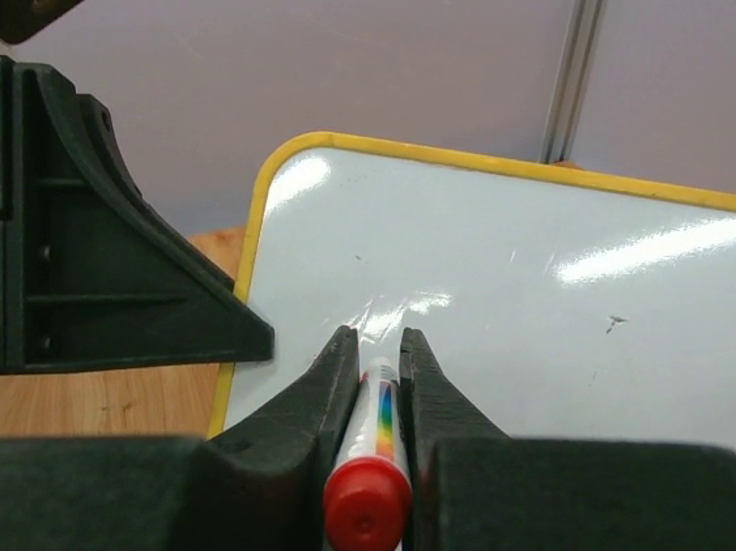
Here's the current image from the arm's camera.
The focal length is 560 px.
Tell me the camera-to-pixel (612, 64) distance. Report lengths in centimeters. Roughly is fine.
Approximately 71cm

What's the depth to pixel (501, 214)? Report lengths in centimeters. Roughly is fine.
Approximately 19cm

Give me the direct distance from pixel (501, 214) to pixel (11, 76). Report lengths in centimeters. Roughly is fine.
Approximately 16cm

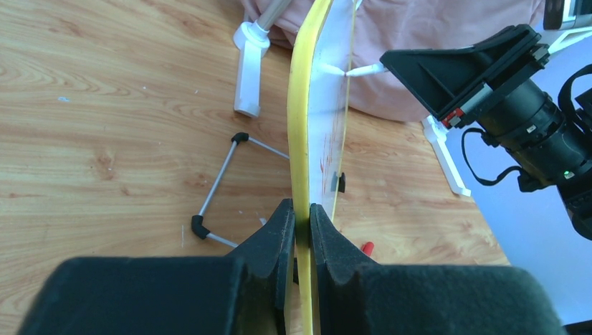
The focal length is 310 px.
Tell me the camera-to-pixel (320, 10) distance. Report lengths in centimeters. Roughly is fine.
Approximately 11cm

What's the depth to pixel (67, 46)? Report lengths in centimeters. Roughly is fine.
Approximately 33cm

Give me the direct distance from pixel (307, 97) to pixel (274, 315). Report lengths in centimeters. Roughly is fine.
Approximately 6cm

